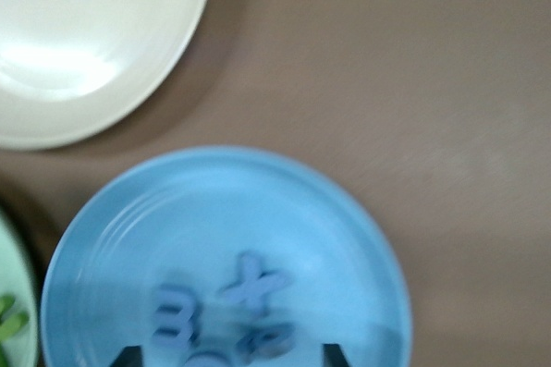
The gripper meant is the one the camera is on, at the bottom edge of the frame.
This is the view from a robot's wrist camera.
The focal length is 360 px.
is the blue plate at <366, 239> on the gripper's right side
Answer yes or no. yes
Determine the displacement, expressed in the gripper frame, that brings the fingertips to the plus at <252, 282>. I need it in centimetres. right 0.9 cm; up 2.2 cm; forward 4.0 cm
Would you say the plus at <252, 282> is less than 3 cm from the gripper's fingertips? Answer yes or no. no
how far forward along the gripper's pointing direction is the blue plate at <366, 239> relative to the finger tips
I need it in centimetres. approximately 2.9 cm
